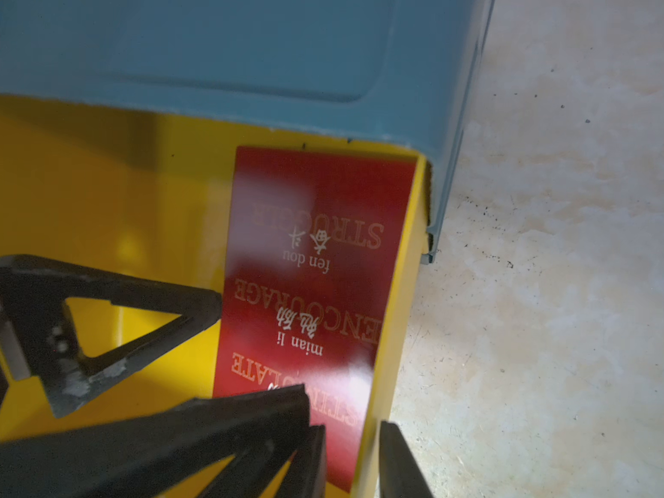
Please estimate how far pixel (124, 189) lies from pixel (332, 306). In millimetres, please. 146 mm
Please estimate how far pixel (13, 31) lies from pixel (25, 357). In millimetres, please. 106 mm
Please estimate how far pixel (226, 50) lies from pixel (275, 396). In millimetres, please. 81 mm
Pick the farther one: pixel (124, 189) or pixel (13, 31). Pixel (124, 189)
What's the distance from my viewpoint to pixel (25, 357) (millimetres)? 112 mm
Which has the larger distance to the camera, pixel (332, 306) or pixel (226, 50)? Pixel (332, 306)
